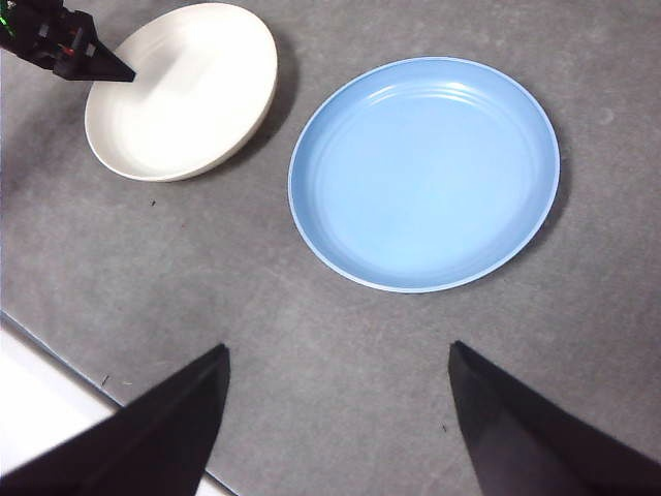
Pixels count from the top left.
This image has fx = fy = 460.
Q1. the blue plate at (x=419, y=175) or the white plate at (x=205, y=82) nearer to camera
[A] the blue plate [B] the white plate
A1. A

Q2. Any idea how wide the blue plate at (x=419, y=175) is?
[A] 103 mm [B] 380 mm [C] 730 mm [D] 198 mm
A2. D

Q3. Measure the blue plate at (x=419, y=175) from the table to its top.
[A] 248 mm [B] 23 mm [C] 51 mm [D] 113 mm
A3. B

